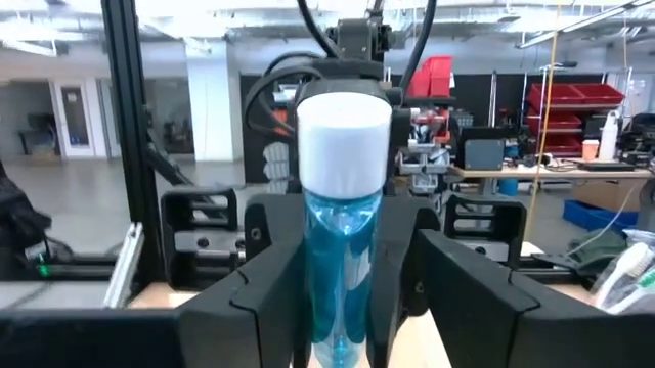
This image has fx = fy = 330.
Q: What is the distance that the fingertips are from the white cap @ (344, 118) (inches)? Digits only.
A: 1.8
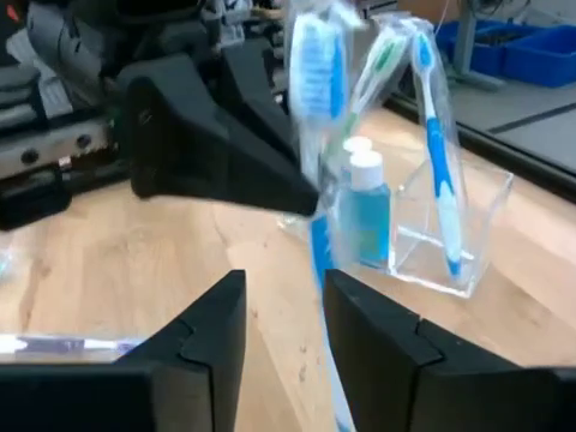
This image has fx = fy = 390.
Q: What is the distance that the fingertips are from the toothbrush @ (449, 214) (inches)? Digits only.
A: 9.1
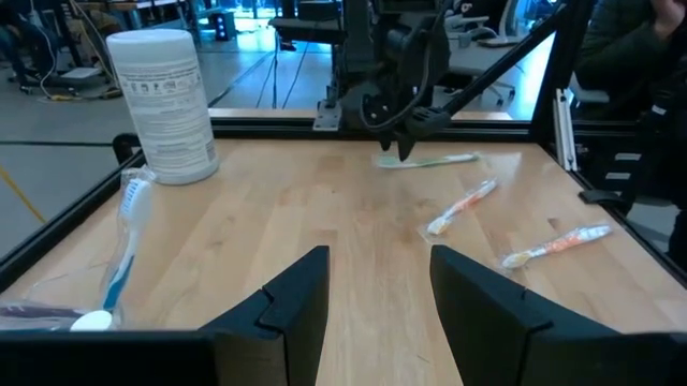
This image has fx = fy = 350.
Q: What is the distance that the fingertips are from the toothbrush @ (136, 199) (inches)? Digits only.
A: 6.9
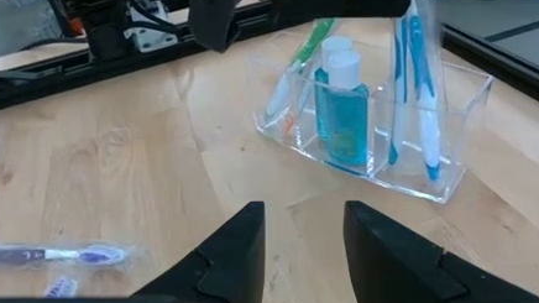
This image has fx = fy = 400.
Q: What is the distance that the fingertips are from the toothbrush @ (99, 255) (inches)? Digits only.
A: 8.6
